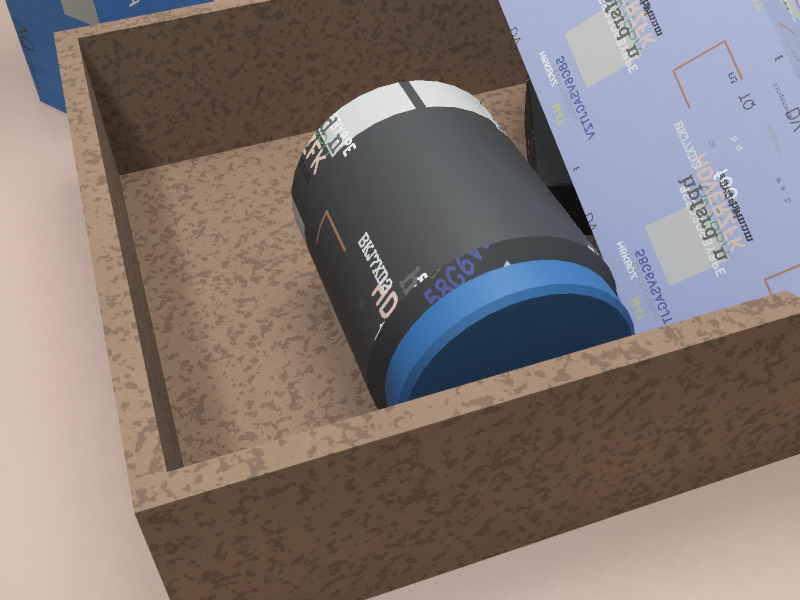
<question>Estimate the camera's range to the jar at column 444, row 245. In centimetres, please.</question>
<answer>28.3</answer>
<question>If you measured straight from the jar at column 444, row 245 to the spot at column 584, row 227 with a ruler, what would you get, in centimetres?</question>
<answer>14.2</answer>
<question>Is the spot at column 584, row 227 nearer to the camera than the spot at column 632, row 74, or the other way round?</question>
<answer>spot at column 632, row 74</answer>
